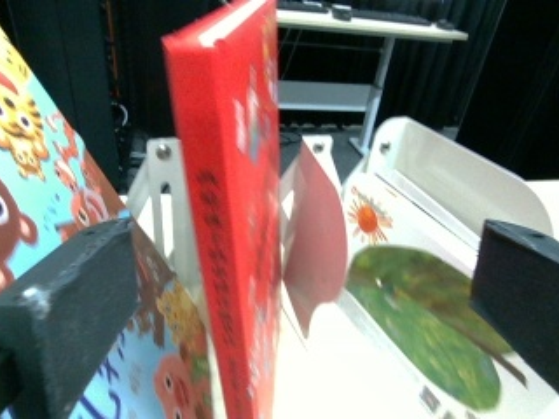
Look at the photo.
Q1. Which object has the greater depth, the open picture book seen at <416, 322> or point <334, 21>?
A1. Point <334, 21>

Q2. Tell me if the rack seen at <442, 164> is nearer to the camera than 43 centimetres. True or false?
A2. True

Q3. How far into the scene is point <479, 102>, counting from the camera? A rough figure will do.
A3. Roughly 157 centimetres

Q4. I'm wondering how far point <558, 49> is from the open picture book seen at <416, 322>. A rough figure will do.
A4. Roughly 168 centimetres

